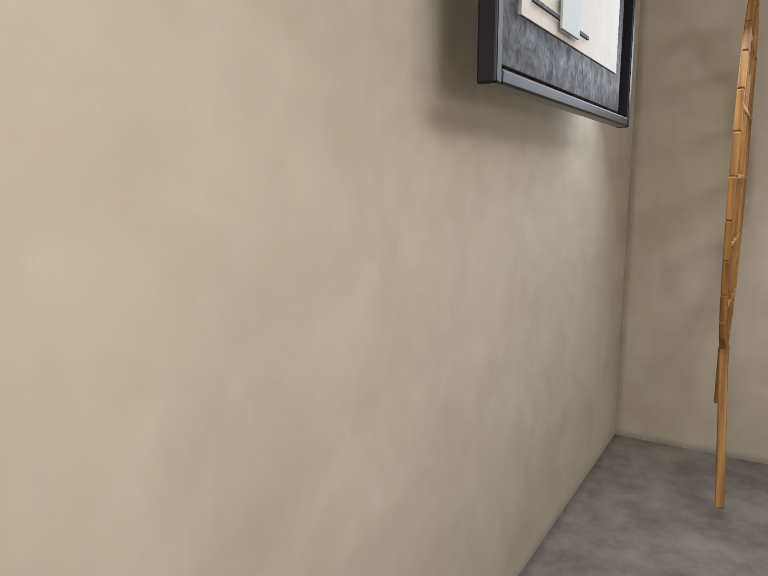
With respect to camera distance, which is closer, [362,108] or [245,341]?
[245,341]

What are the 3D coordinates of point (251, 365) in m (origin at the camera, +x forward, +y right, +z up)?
(1.163, -0.241, -0.141)

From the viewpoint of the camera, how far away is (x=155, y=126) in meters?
0.944

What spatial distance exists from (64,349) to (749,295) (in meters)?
3.689

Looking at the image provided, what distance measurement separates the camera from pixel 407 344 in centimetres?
165.7

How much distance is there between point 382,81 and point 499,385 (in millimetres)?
1215

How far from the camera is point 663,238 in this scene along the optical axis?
3.779 meters

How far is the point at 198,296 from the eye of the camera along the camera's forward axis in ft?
3.419

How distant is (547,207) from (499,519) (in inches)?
47.79

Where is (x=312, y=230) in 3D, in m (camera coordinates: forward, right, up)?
(1.281, -0.143, 0.115)

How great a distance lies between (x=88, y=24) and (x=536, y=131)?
5.921 ft

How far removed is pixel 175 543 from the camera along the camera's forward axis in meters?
1.045

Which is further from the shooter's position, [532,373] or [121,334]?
[532,373]

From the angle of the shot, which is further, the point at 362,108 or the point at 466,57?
the point at 466,57

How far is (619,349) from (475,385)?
89.30 inches

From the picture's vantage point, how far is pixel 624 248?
3.872m

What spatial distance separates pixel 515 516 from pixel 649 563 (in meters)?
0.685

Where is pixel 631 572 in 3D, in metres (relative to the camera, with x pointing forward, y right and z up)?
(2.648, 1.027, -1.180)

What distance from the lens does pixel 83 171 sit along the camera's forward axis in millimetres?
853

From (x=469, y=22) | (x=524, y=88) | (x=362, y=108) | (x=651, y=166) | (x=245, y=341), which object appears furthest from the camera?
(x=651, y=166)

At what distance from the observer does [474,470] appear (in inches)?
83.57

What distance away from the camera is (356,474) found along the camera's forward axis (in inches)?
59.03

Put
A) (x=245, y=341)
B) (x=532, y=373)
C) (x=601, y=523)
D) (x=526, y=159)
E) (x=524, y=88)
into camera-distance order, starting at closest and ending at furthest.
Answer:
1. (x=245, y=341)
2. (x=524, y=88)
3. (x=526, y=159)
4. (x=532, y=373)
5. (x=601, y=523)
